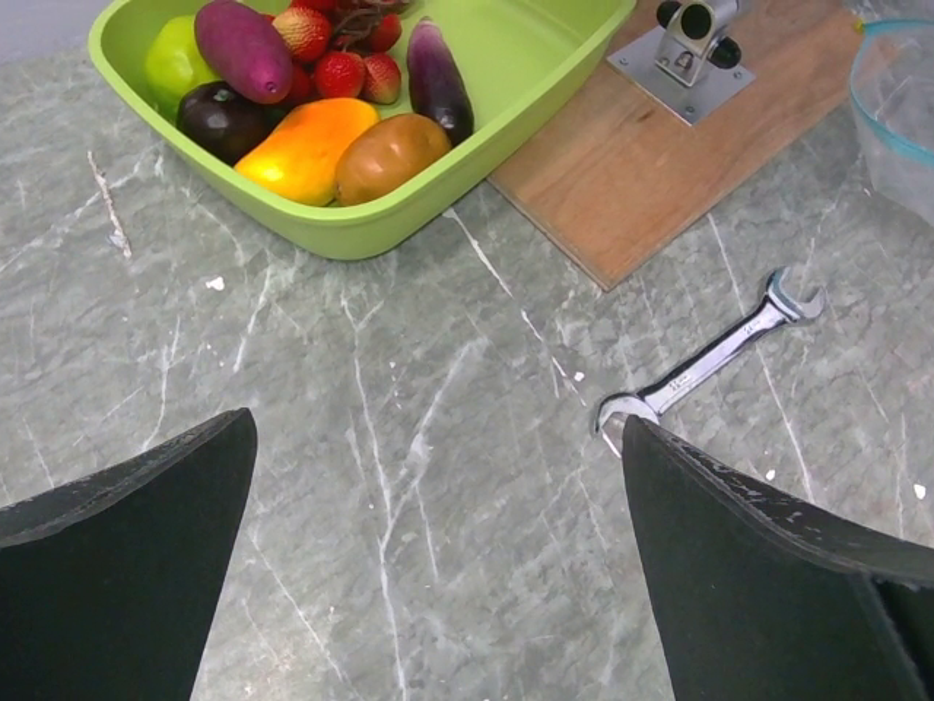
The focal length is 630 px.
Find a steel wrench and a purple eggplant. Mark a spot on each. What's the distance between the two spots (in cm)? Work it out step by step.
Steel wrench: at (777, 313), depth ≈ 47.3 cm
Purple eggplant: at (437, 86), depth ≈ 46.1 cm
Offset across the image ≈ 30.4 cm
Depth offset = 47.3 − 46.1 = 1.2 cm
Total distance = √(offset across the image² + depth offset²) = √(30.4² + 1.2²) = 30.4 cm
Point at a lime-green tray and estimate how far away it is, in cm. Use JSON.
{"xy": [527, 44], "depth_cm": 55.1}
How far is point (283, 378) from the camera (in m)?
0.413
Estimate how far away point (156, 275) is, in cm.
43.5
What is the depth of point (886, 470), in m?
0.429
